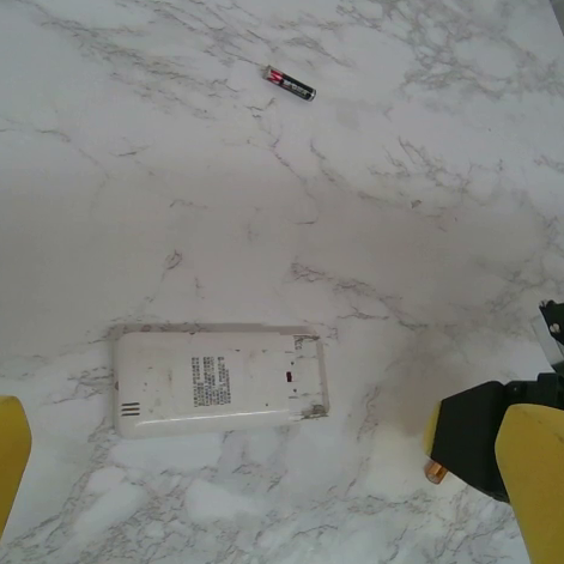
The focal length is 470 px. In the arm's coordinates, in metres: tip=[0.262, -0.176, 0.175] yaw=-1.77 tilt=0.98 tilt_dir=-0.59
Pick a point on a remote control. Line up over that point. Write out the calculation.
Remote control: at (219, 381)
Going straight down, the gripper lands at: (102, 440)
Offset right in the picture ≈ 0.053 m
Offset up in the picture ≈ 0.031 m
Picture right, in the arm's axes = (cos(yaw), sin(yaw)) = (cos(-1.77), sin(-1.77)) = (-0.198, -0.980)
Picture up, in the arm's axes = (-sin(yaw), cos(yaw)) = (0.980, -0.198)
Move = offset right · picture right + offset up · picture up = 0.053 · (-0.198, -0.980) + 0.031 · (0.980, -0.198) = (0.020, -0.058) m
Goal = tip + move = (0.262, -0.176) + (0.020, -0.058) = (0.282, -0.234) m
Length of the move = √(0.020² + (-0.058)²) = 0.061 m
Lined up before the move (within 0.02 m)? 0.061 ≥ 0.02, so no
